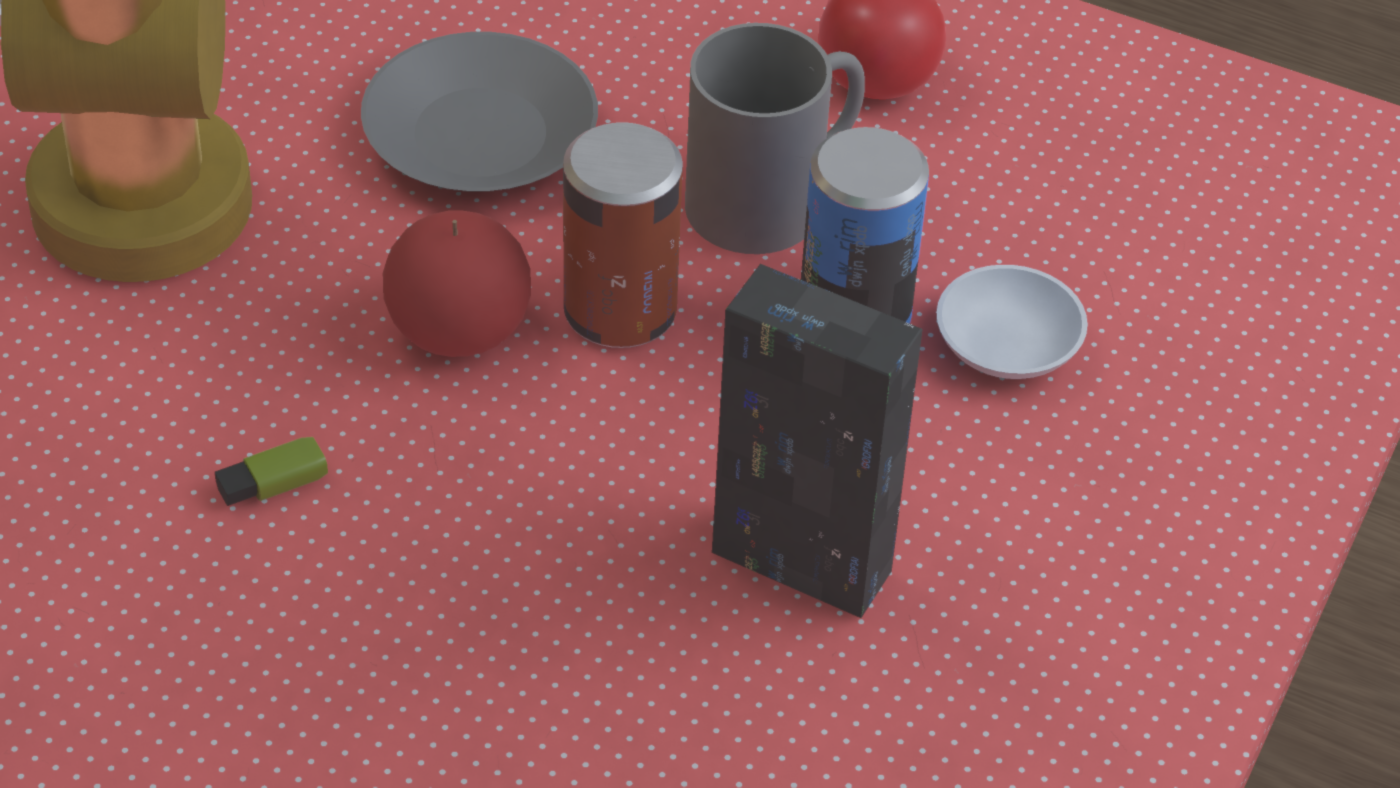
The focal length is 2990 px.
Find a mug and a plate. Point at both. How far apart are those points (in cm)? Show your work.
Mug: pixel (759, 151), depth: about 171.4 cm
Plate: pixel (478, 110), depth: about 184.7 cm
Gap across the image: about 17.5 cm
Depth gap = 184.7 - 171.4 = 13.3 cm
Total distance = sqrt(gap across the image^2 + depth gap^2) = sqrt(17.5^2 + 13.3^2) = 22.0 cm
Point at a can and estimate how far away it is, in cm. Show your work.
Pixel: (621, 234)
Opposite edges: (623, 122), (623, 347)
Size in the image = 347 - 122 = 225 px
Physical size: about 13.2 cm
Distance from the camera = focal length * physical size / size in the image = 2990 * 13.2 / 225 = 175.4 cm
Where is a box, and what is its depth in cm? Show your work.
Pixel: (812, 438)
Opposite edges: (719, 429), (906, 453)
Size in the image = sqrt((906 - 719)^2 + (453 - 429)^2) = 189 px
Physical size: about 9.8 cm
Distance from the camera = focal length * physical size / size in the image = 2990 * 9.8 / 189 = 155.0 cm
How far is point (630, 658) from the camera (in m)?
1.569
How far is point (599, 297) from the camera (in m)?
1.687
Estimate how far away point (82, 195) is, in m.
1.740
